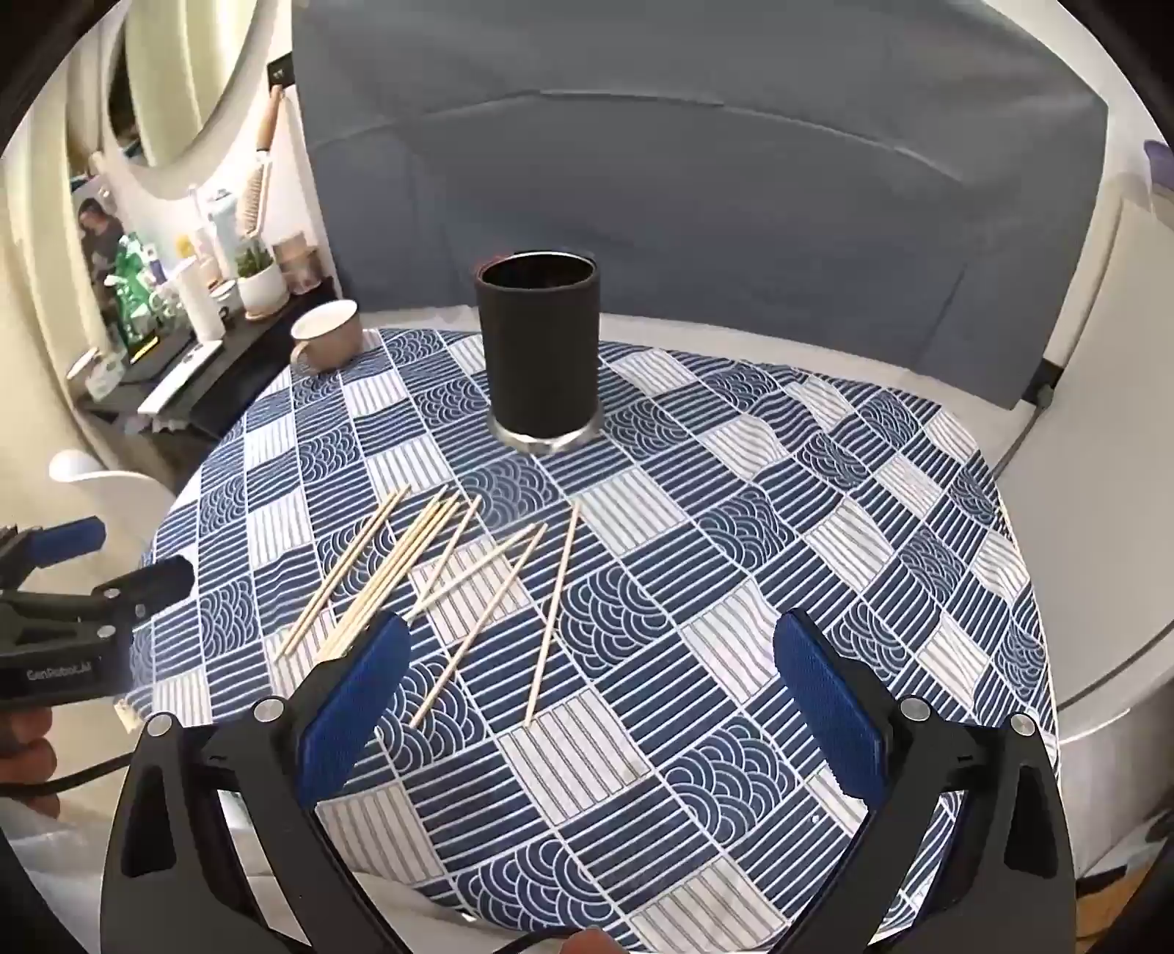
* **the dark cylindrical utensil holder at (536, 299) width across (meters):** 0.10
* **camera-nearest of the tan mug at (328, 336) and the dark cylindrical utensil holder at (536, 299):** dark cylindrical utensil holder
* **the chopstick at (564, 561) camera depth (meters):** 0.35
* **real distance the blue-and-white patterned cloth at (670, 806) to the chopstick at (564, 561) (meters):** 0.20
